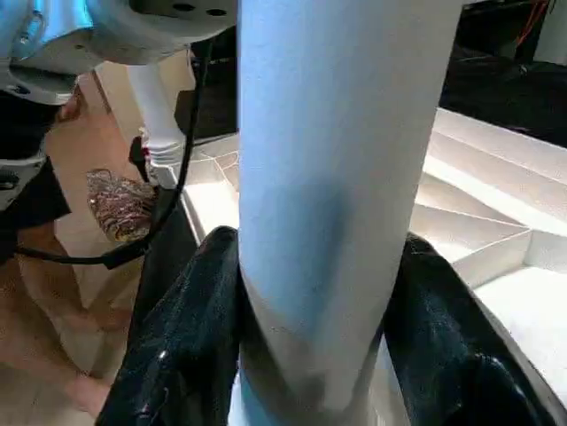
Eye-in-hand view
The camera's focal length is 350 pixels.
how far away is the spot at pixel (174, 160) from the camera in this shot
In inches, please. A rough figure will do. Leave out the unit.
16
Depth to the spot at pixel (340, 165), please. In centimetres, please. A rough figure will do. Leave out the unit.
6
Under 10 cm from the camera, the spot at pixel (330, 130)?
yes
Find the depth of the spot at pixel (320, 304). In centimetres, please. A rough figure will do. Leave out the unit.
8
